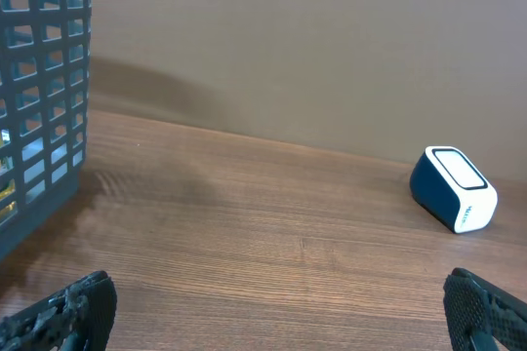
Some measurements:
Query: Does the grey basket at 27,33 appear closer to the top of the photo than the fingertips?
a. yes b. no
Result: a
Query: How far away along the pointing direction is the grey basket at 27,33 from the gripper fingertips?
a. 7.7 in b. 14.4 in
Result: a
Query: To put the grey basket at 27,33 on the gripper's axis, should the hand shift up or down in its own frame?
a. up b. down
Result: a
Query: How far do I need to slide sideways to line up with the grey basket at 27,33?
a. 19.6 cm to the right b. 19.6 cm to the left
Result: b
